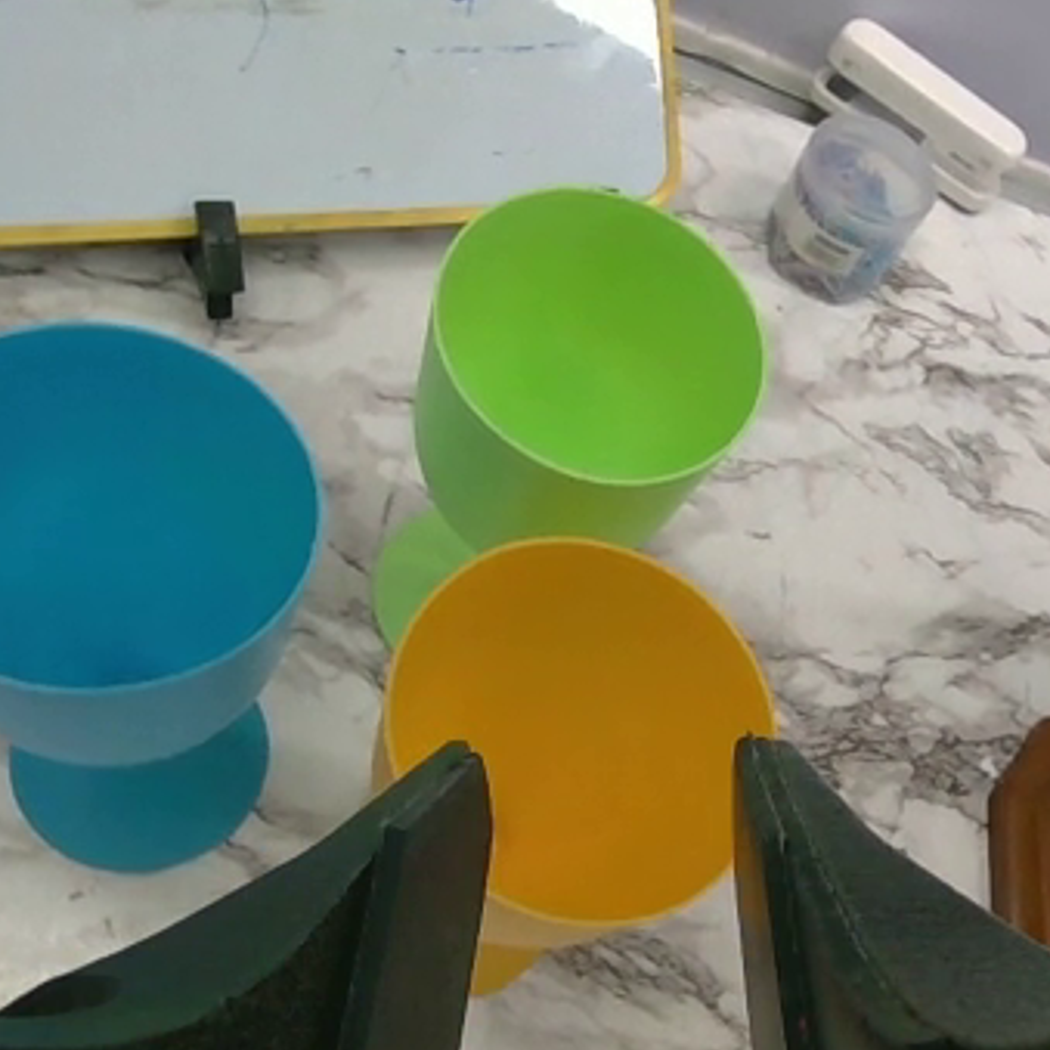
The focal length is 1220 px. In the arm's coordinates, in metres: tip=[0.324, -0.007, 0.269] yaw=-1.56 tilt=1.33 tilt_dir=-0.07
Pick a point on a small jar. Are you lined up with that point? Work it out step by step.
Small jar: pixel (859, 193)
Spot straight below the gripper: (370, 1021)
Gap right in the picture ≈ 0.160 m
Gap up in the picture ≈ 0.323 m
Picture right, in the arm's axes = (cos(yaw), sin(yaw)) = (cos(-1.56), sin(-1.56)) = (0.011, -1.000)
Picture up, in the arm's axes = (-sin(yaw), cos(yaw)) = (1.000, 0.011)
Move = gap right × picture right + gap up × picture up = 0.160 × (0.011, -1.000) + 0.323 × (1.000, 0.011) = (0.325, -0.156) m
New position = tip + move = (0.324, -0.007) + (0.325, -0.156) = (0.649, -0.163) m
Distance to move = √(0.325² + (-0.156)²) = 0.361 m
Lined up (within 0.02 m)? 0.361 ≥ 0.02, so no
